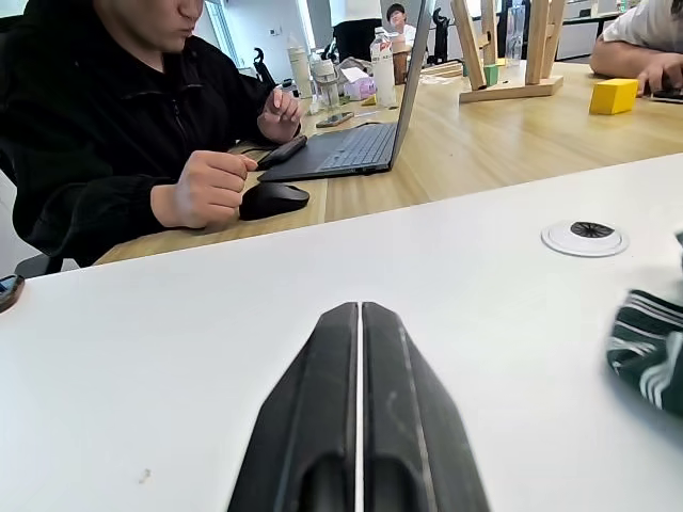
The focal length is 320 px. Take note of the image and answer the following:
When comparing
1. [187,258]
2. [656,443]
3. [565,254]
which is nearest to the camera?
[656,443]

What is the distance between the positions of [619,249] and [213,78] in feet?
2.746

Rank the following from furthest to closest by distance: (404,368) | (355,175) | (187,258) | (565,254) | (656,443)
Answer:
1. (355,175)
2. (187,258)
3. (565,254)
4. (656,443)
5. (404,368)

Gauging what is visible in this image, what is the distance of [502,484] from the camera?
140 millimetres

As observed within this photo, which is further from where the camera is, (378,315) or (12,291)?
(12,291)

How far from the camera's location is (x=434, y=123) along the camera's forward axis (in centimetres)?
66.5

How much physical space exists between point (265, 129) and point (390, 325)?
80.1cm

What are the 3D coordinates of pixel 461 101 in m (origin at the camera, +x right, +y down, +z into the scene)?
(0.275, -0.423, 0.786)

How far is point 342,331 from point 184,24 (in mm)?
759

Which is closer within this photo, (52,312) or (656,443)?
(656,443)

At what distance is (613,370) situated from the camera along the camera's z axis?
165 mm

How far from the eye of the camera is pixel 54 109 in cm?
47.7

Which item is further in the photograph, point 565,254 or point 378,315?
point 565,254

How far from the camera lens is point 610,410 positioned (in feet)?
0.503

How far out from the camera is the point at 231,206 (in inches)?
16.22

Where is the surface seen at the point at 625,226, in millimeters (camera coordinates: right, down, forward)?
(223, -40, 259)

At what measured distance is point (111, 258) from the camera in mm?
398

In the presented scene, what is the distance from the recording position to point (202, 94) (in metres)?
0.705

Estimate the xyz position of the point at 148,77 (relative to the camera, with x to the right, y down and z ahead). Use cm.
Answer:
(-37.8, -37.7, 61.2)

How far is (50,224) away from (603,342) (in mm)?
628

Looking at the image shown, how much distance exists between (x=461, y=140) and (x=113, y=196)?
52.3cm

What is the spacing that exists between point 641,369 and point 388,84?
1.050 m

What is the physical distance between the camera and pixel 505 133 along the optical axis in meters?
0.527
